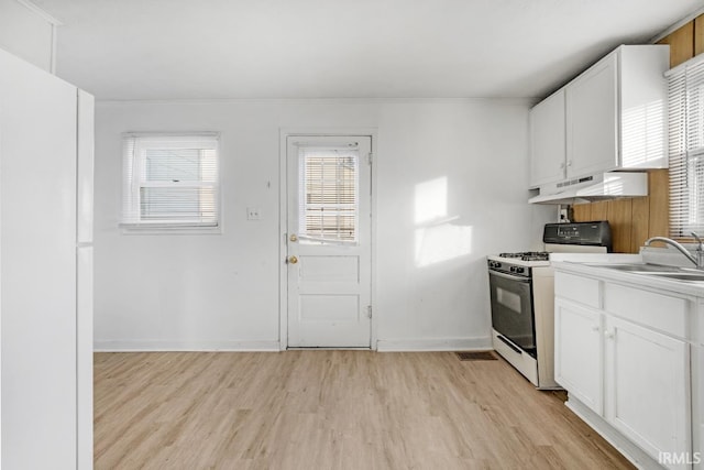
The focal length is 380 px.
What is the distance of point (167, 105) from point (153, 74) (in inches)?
25.4

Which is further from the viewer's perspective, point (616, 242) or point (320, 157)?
point (320, 157)

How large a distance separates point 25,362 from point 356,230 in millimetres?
2797

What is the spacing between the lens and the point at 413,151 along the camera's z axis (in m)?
3.66

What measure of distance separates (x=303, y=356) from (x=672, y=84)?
3.43 metres

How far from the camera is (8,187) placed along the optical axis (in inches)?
40.1

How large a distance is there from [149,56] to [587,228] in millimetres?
3594

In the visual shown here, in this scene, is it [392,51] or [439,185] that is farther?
[439,185]

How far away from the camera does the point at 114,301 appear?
3.69 metres

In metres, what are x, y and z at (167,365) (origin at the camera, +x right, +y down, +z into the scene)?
(-1.60, 1.14, 3.27)

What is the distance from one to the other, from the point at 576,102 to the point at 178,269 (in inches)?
148

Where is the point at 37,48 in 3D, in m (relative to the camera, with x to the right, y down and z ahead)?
(-1.46, -0.87, 1.76)

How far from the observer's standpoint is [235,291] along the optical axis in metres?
3.67

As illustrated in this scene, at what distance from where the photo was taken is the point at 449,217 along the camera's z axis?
367cm

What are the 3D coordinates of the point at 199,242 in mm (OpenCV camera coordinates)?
(-1485, 75, 3672)

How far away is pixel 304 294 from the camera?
3.68 m

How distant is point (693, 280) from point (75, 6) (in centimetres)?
351

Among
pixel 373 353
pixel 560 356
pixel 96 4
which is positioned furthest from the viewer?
pixel 373 353

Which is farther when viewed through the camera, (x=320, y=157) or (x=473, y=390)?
(x=320, y=157)

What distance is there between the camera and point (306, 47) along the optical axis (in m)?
2.61

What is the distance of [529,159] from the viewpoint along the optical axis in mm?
3660

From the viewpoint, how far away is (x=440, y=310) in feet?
12.1

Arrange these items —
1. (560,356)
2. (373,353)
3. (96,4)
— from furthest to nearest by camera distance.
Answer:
(373,353) → (560,356) → (96,4)
